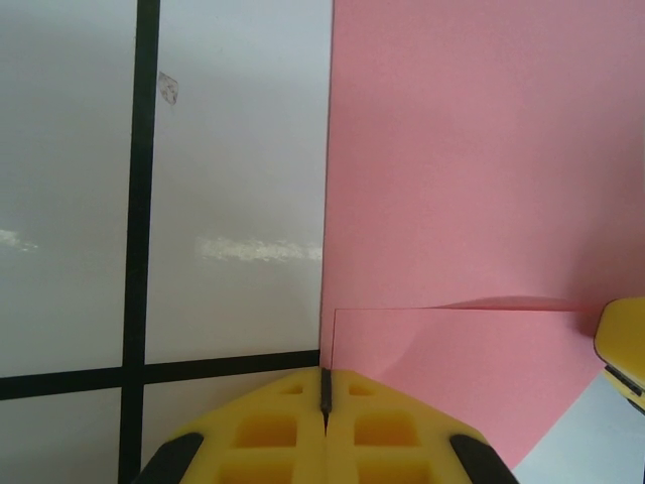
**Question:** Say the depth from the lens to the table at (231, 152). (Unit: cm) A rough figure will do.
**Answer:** The camera is 8 centimetres from the table at (231, 152).

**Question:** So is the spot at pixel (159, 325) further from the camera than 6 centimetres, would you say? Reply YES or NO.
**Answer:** YES

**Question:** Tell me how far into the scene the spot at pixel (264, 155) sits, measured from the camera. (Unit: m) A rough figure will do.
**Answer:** Its depth is about 0.09 metres.

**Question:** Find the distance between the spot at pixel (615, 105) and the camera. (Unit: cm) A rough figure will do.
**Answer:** Somewhere near 14 centimetres.

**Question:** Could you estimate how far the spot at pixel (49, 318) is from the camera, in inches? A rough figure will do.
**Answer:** 3 inches or so.

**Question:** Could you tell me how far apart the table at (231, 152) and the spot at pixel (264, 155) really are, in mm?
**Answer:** Approximately 7 millimetres.

